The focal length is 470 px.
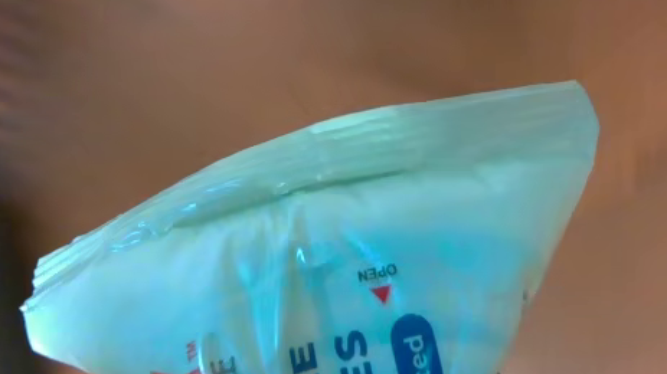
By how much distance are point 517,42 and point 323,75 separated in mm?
141

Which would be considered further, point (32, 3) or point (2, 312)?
point (32, 3)

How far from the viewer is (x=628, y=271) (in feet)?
0.936

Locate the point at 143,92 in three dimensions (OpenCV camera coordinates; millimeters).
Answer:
(-144, -73, 370)

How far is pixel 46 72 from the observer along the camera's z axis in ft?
1.276

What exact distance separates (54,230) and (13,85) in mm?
125

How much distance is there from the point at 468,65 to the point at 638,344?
0.702 ft

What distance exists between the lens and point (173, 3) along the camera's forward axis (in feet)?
1.227

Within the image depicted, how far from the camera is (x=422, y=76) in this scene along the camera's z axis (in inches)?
12.89

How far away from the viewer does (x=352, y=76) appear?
0.338 m

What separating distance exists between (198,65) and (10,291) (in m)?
0.210

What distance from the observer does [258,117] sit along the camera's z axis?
0.348 m

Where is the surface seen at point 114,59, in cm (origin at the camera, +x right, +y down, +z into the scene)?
(-17.0, -10.0, 37.8)

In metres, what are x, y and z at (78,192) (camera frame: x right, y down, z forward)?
(-0.191, 0.003, 0.370)

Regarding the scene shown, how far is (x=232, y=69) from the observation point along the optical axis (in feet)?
1.172

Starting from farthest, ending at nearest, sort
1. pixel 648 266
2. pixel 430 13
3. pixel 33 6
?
1. pixel 33 6
2. pixel 430 13
3. pixel 648 266

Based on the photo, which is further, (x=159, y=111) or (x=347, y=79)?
(x=159, y=111)

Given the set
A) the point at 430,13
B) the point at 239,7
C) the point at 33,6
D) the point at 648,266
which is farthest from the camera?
the point at 33,6

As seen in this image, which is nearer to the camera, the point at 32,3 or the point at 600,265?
the point at 600,265

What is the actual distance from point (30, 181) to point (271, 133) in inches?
7.63

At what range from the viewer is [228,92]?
356 mm

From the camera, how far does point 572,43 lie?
0.309 meters

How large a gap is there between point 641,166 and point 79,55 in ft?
1.394
